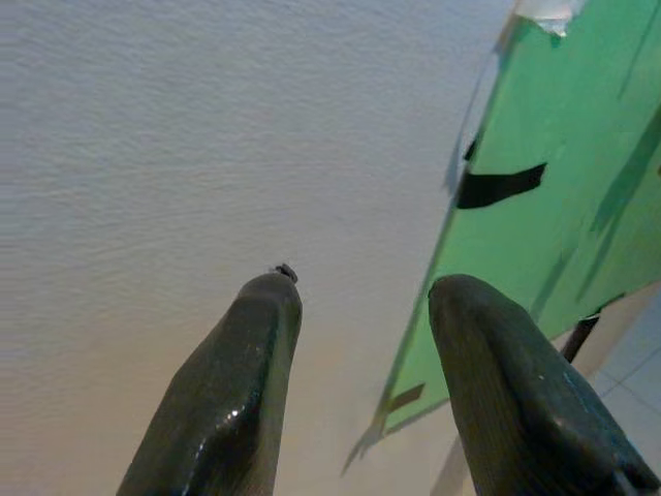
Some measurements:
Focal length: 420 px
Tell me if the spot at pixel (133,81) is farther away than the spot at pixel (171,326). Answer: no
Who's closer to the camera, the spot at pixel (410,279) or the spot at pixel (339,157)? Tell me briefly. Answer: Looks like the spot at pixel (339,157).
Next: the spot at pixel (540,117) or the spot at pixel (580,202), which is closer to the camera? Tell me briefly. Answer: The nearer one is the spot at pixel (540,117).
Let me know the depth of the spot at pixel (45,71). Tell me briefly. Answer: Somewhere near 4.1 inches.
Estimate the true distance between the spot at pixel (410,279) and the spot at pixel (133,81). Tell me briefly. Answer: Roughly 6.6 inches.
